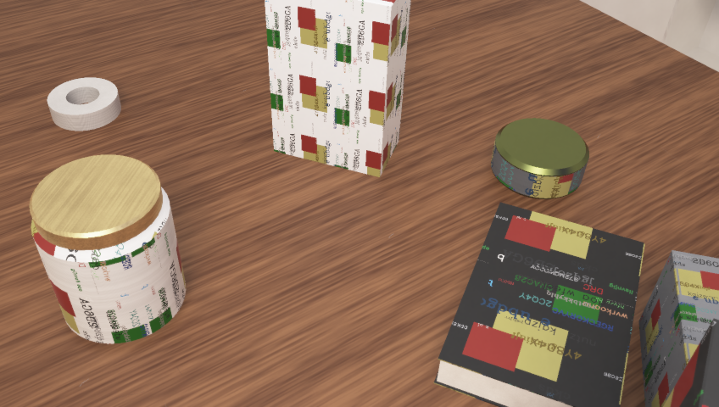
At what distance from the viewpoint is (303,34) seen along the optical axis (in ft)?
1.917

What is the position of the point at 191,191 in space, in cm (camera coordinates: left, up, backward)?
(15.0, 1.1, -63.3)

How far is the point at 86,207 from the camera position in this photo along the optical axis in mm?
454

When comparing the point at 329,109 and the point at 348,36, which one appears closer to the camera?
the point at 348,36

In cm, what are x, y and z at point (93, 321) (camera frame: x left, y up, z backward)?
(18.2, -8.1, -48.5)

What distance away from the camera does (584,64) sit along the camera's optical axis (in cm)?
82.0

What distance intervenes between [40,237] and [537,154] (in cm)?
40.9

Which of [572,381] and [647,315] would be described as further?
[647,315]

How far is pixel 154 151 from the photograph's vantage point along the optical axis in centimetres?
67.4

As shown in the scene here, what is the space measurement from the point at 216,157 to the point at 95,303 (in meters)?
0.231

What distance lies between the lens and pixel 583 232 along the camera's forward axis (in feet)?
1.863

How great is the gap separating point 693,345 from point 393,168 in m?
0.317

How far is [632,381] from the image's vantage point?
498 millimetres

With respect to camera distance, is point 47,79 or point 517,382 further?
point 47,79

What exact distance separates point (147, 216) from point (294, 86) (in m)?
0.215

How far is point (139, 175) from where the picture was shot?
1.571 ft

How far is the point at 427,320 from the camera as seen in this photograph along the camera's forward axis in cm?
53.3
